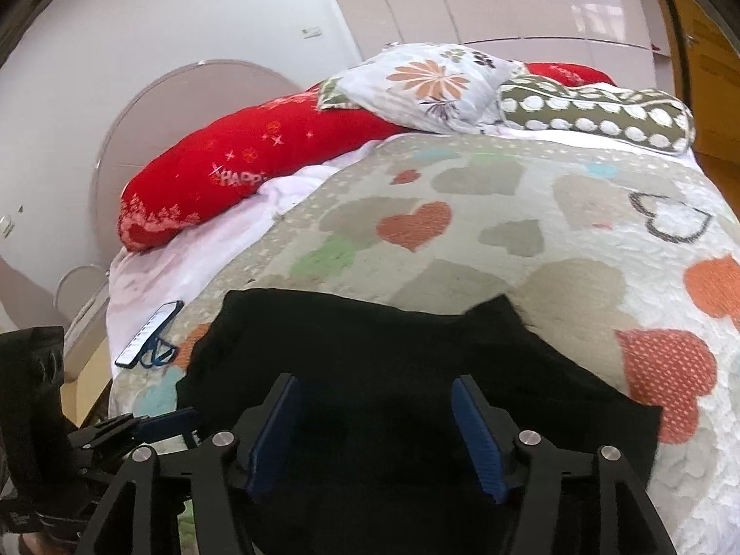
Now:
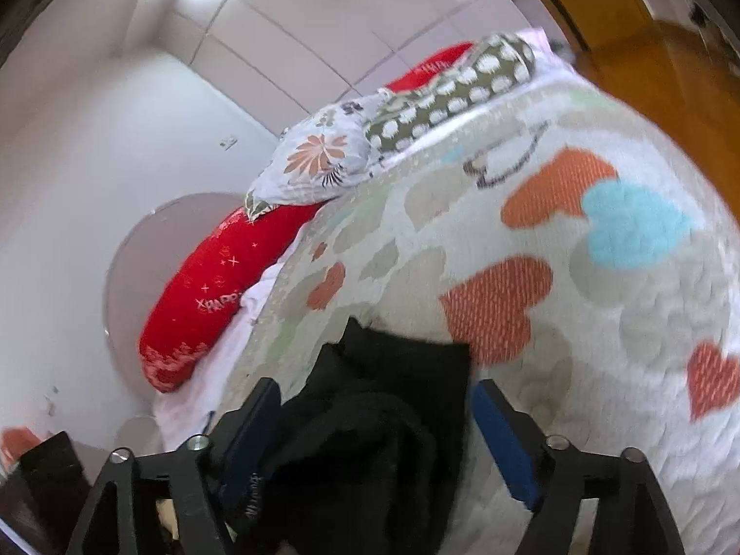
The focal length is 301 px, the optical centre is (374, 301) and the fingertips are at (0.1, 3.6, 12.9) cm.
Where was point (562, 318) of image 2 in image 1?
[716, 420]
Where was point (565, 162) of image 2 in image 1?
[731, 270]
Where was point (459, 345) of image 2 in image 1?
[646, 405]
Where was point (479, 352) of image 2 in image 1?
[661, 421]
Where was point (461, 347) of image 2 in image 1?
[651, 410]
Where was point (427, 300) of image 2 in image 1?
[597, 325]
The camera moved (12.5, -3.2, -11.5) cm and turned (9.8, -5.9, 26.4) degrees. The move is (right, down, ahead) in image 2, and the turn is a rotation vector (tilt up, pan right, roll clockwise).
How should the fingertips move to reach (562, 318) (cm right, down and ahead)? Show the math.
Same point in image 1: (716, 420)
Lens distortion: too large to triangulate
Depth by eye ≈ 16.3 cm
Right of the camera ≈ 11.9 cm
Down from the camera ≈ 1.1 cm
Offset = (right, down, depth) - fingertips = (11.9, 1.1, 16.3) - (0.1, 3.6, 12.9) = (11.8, -2.5, 3.4) cm
Is that point where the fingertips would close? no
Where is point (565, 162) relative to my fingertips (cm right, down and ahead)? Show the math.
Same point in image 1: (731, 270)
Lens distortion: too large to triangulate
Depth by eye ≈ 21.5 cm
Right of the camera ≈ 17.8 cm
Down from the camera ≈ -12.9 cm
Offset = (right, down, depth) - fingertips = (17.8, -12.9, 21.5) - (0.1, 3.6, 12.9) = (17.7, -16.5, 8.6) cm
Is that point where the fingertips would close? no
